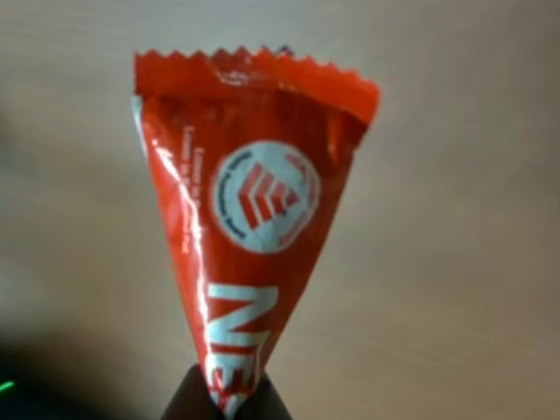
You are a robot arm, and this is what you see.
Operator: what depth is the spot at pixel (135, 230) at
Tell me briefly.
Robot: In this image, the depth of the spot at pixel (135, 230) is roughly 24.1 cm.
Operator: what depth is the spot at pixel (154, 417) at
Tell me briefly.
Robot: In this image, the depth of the spot at pixel (154, 417) is roughly 37.9 cm.
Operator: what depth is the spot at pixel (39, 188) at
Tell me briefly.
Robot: In this image, the depth of the spot at pixel (39, 188) is roughly 25.6 cm.
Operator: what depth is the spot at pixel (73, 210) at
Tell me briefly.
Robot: In this image, the depth of the spot at pixel (73, 210) is roughly 25.4 cm.
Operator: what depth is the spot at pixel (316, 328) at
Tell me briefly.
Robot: In this image, the depth of the spot at pixel (316, 328) is roughly 22.7 cm.
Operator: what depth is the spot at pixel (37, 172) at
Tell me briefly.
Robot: In this image, the depth of the spot at pixel (37, 172) is roughly 24.7 cm.
